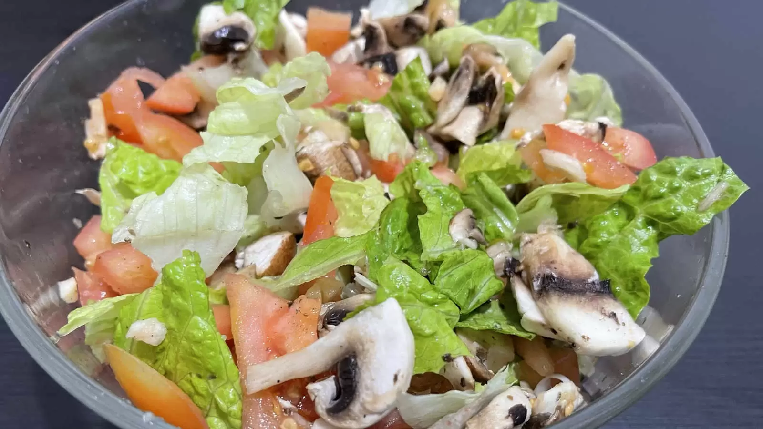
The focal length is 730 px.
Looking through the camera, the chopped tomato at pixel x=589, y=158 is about 0.25 m away.
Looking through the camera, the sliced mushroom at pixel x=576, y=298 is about 0.22 m away.
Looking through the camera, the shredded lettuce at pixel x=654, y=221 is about 0.24 m away.
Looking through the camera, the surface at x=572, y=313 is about 0.21 m away.
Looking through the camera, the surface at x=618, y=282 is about 0.23 m away.
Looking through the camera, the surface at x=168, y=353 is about 0.21 m away.
